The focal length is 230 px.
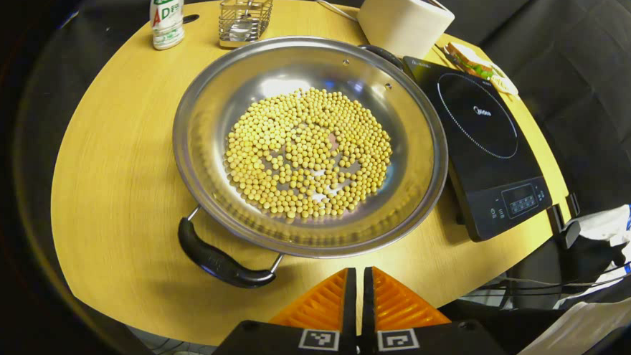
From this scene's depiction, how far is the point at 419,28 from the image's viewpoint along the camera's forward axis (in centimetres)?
30.5

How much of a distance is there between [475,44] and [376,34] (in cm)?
89.5

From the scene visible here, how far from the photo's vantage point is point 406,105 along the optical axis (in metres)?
0.259

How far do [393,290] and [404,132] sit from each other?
8.64 inches

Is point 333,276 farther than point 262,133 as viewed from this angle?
No

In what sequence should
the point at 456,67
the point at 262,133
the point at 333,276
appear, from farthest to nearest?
the point at 456,67
the point at 262,133
the point at 333,276

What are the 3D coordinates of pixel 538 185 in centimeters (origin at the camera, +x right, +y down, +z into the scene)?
(36.8, 2.2, 25.3)

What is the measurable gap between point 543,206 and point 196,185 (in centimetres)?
46.4

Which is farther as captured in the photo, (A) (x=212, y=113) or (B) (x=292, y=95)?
(B) (x=292, y=95)

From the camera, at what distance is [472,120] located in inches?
11.25

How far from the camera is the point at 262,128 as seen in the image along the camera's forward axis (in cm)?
25.3

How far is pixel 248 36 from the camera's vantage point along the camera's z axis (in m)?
0.314

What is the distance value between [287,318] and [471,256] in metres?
0.287

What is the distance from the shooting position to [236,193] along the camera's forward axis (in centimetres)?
21.8

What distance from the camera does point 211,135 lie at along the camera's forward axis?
0.720ft

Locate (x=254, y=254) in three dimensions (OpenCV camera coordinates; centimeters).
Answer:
(-6.4, 8.7, 21.5)

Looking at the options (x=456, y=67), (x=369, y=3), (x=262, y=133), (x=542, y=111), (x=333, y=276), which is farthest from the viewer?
(x=542, y=111)

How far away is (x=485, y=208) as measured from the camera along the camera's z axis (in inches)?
8.73

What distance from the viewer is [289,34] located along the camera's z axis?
0.382 meters

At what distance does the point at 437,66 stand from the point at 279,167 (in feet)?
1.144

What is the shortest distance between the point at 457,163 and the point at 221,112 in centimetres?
28.5

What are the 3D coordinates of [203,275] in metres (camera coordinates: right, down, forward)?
(-0.117, 0.109, 0.190)

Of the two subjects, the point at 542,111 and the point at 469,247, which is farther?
the point at 542,111
